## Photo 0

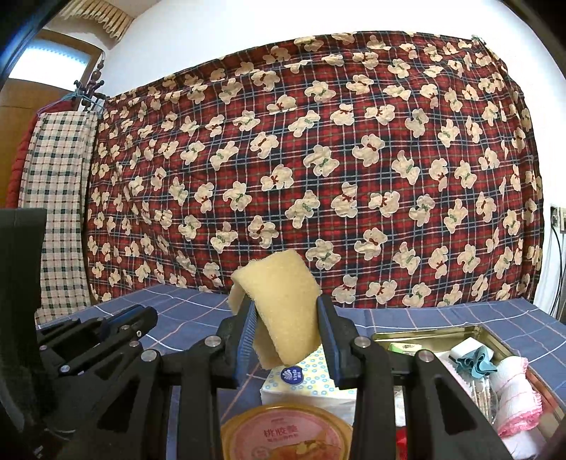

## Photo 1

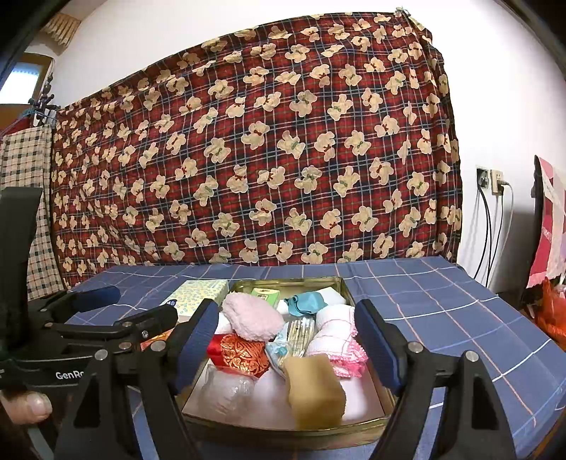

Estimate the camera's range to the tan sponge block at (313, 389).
134 mm
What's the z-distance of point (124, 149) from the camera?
529 mm
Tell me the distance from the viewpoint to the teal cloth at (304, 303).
279 mm
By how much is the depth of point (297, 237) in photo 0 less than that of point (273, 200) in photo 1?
83 mm
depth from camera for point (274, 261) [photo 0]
126 mm
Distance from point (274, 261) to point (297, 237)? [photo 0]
356 mm
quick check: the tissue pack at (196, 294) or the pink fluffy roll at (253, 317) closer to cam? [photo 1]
The pink fluffy roll
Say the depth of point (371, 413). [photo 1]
151 mm
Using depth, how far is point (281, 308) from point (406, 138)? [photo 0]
479 mm
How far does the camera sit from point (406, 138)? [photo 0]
395 mm
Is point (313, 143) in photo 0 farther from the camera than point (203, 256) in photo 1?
No
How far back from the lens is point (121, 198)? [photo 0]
649 mm
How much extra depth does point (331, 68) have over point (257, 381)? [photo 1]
229 mm
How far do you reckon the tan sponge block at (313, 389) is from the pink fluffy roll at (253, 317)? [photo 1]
117 mm
